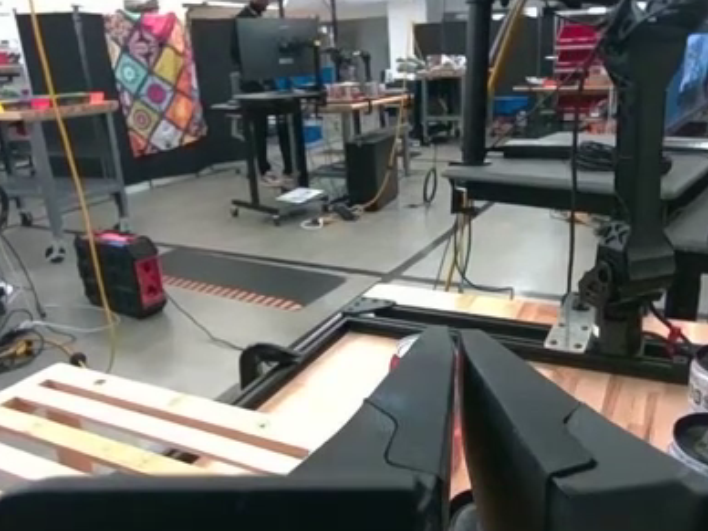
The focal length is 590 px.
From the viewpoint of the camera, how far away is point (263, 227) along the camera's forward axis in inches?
175.82

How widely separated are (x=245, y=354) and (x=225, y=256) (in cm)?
320.4

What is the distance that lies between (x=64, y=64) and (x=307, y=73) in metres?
1.97

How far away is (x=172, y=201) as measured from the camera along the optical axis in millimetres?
5320

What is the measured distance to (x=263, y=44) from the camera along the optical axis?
4367 millimetres

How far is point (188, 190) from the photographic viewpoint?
560.8cm

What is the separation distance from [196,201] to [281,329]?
2798 millimetres

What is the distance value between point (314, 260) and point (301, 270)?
0.606ft

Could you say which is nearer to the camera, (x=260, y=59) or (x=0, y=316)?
(x=0, y=316)

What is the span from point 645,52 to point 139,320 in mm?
2879

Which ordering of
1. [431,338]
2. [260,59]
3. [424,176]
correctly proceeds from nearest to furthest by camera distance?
[431,338] < [260,59] < [424,176]

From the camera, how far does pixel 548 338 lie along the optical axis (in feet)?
2.44

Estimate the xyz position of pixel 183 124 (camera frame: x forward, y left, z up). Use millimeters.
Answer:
(5858, 1648, 1372)

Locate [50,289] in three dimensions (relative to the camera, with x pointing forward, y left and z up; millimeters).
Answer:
(3520, 1730, -133)

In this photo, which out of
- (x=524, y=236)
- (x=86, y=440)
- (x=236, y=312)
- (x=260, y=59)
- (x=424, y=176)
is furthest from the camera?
(x=424, y=176)

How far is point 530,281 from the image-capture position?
3128 millimetres

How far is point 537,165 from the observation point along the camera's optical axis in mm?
1192

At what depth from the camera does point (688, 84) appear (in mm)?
1038

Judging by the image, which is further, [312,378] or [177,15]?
[177,15]

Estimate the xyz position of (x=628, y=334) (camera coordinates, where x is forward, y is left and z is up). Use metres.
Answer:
(0.691, -0.332, -0.084)

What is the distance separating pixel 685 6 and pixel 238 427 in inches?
21.43

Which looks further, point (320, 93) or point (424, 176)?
point (424, 176)

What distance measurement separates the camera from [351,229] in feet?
14.11
